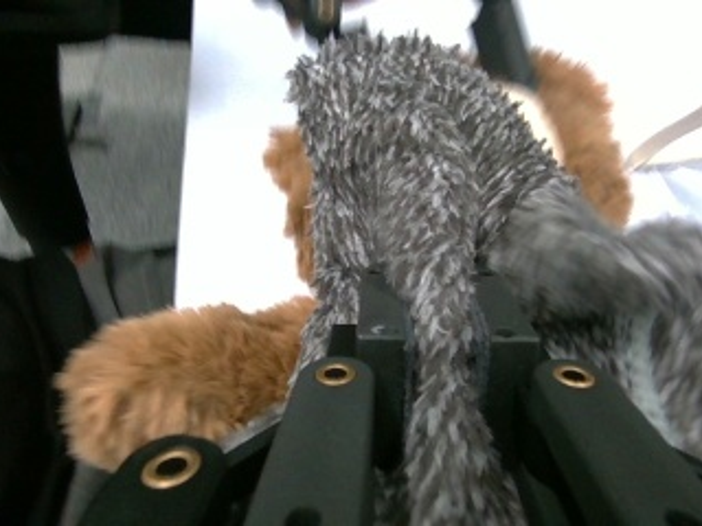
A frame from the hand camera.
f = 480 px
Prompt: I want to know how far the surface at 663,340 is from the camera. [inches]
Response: 3.5

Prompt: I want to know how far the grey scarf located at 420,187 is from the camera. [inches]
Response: 3.7

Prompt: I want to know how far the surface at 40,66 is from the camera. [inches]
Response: 14.3

